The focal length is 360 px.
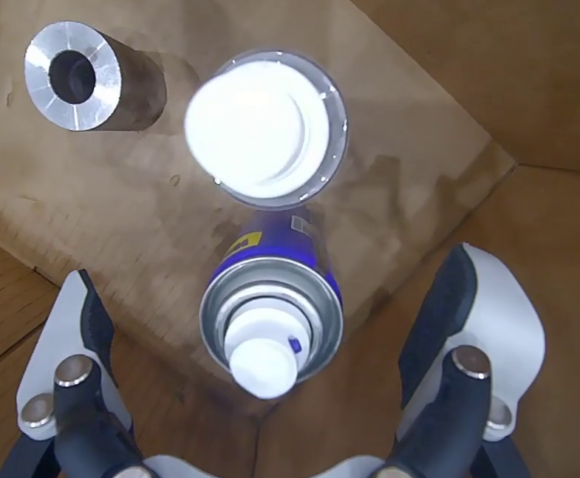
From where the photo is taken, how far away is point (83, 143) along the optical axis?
0.190 meters

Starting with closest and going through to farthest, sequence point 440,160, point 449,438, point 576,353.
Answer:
point 449,438 → point 576,353 → point 440,160

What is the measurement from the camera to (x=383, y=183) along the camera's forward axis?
0.193 meters

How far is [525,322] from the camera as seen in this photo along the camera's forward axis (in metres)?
0.082

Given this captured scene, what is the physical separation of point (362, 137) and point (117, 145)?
131 mm

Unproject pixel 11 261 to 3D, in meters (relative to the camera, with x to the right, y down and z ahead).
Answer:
(-0.169, 0.015, 0.209)

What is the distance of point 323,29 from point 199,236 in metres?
0.126

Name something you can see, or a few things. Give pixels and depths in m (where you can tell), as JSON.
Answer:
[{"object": "blue spray can", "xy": [280, 281]}, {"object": "white cap", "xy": [261, 129]}, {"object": "short metal cylinder", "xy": [88, 85], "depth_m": 0.145}]

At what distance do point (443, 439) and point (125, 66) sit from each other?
0.155 metres

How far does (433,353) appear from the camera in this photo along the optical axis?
84 millimetres

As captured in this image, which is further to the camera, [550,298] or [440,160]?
[440,160]

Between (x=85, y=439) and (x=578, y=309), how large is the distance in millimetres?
136

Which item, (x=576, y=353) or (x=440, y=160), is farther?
(x=440, y=160)

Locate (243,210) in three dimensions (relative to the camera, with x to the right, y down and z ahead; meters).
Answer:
(-0.027, -0.014, 0.199)

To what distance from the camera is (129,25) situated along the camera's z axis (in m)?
0.171

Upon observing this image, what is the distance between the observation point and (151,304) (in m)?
0.219

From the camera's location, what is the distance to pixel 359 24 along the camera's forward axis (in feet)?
0.554

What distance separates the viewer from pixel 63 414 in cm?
7.3
